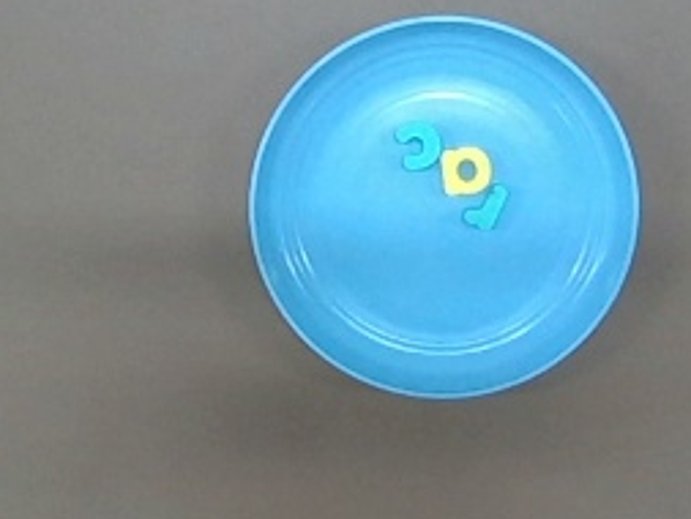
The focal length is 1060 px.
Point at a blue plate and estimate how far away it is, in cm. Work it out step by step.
Pixel: (446, 176)
Opposite edges: (249, 207), (637, 207)
Apparent span = 637 - 249 = 388 px
Real span ~ 19.7 cm
Distance = focal length * real span / apparent span = 1060 * 19.7 / 388 = 53.8 cm
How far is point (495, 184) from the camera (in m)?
0.551
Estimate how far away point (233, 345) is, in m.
0.582
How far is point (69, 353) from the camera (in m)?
0.587
